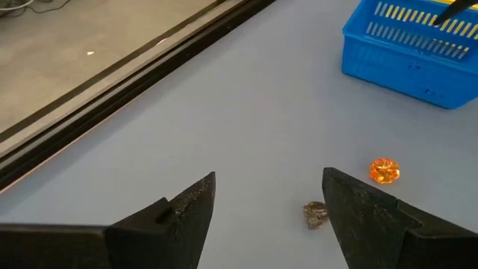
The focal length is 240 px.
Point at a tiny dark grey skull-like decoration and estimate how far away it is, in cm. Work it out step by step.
Location: (316, 215)
Endpoints: (312, 202), (319, 227)
Size in pixels = √((319 - 312)² + (227 - 202)²) = 26 px
Physical size ≈ 2.0 cm
Depth = focal length · physical size / size in pixels = 240 · 2.0 / 26 = 18.5 cm
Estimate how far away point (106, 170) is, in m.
0.232
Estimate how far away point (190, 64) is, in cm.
31.5
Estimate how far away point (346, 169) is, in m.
0.225
